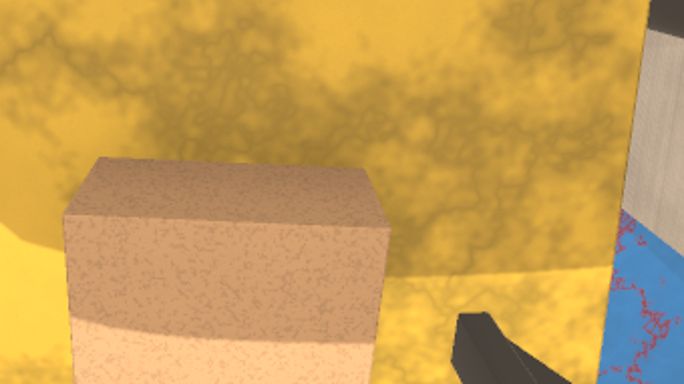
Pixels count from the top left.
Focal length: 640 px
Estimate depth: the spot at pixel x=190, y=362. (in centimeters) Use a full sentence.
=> Seen from the camera, the spot at pixel x=190, y=362 lies at a depth of 24.2 cm.
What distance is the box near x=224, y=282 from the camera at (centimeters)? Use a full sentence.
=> The camera sees the box near x=224, y=282 at a depth of 23.0 cm.
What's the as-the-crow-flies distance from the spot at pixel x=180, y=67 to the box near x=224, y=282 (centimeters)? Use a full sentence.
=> Taking depth into account, the spot at pixel x=180, y=67 and the box near x=224, y=282 are 9.1 cm apart.
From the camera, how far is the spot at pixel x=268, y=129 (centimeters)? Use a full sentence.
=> The spot at pixel x=268, y=129 has a depth from the camera of 27.1 cm.
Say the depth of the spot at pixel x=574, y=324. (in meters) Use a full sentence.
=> The camera is separated from the spot at pixel x=574, y=324 by 0.331 m.
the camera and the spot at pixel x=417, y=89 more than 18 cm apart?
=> Yes
